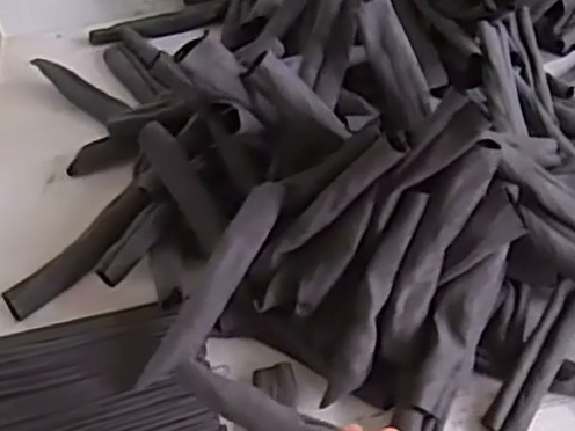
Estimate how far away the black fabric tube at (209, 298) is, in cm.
60.3
